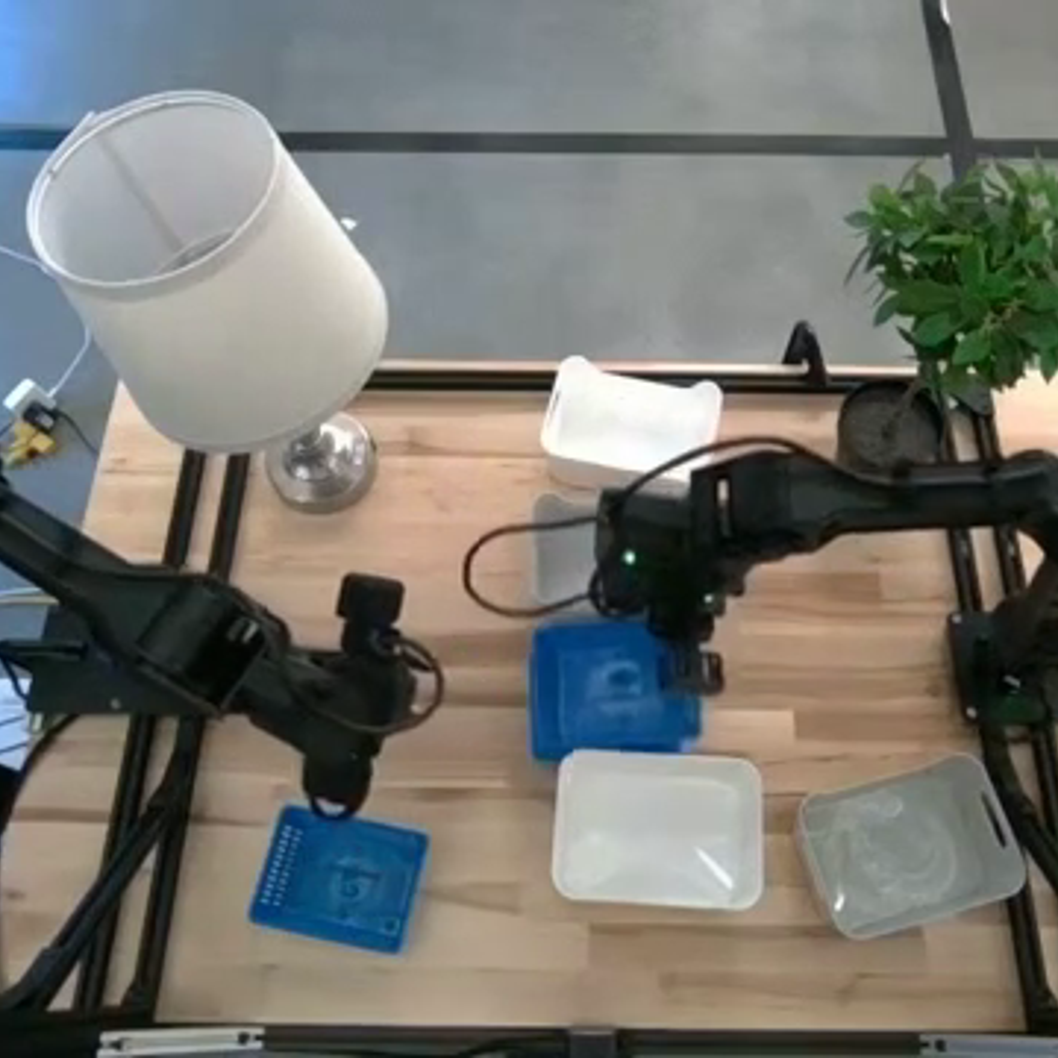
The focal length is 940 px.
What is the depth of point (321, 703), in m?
0.636
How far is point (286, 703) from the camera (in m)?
0.639
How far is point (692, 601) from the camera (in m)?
0.783
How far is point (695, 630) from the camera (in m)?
0.821
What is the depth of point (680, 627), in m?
0.812
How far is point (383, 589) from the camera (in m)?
0.773
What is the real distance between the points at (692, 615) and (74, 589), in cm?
47.3
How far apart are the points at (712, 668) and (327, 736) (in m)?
0.322
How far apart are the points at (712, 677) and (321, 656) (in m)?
0.318
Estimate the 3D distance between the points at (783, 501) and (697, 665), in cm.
18.6
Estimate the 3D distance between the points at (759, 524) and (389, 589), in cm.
31.0
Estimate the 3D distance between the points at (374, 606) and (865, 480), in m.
0.398
